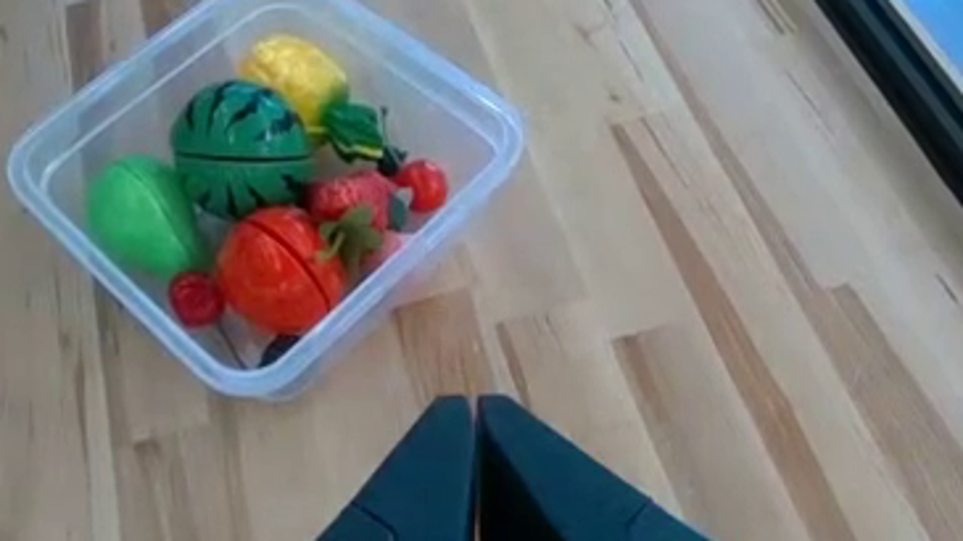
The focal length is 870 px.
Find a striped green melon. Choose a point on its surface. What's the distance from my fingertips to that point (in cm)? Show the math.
Where the fingertips would meet: at (479, 434), depth ~ 10.9 cm
Striped green melon: at (238, 135), depth ~ 36.5 cm
Ahead = object depth - fingertip depth = 36.5 - 10.9 = 25.6 cm
Right of the fingertips ~ -7.6 cm
Down from the fingertips ~ -8.2 cm
Straight-line distance = sqrt(ahead**2 + right**2 + down**2) = sqrt(25.6**2 + (-7.6)**2 + (-8.2)**2) = 27.9 cm
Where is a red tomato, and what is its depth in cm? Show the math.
Location: (280, 278)
Edge pixels: (235, 226), (323, 314)
Span in the image = sqrt((323 - 235)**2 + (314 - 226)**2) = 124 px
Actual span ~ 5.1 cm
Depth = focal length * actual span / span in the image = 870 * 5.1 / 124 = 35.8 cm
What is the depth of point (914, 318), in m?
0.381
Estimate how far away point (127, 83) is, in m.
0.407
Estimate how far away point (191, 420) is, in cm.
37.5
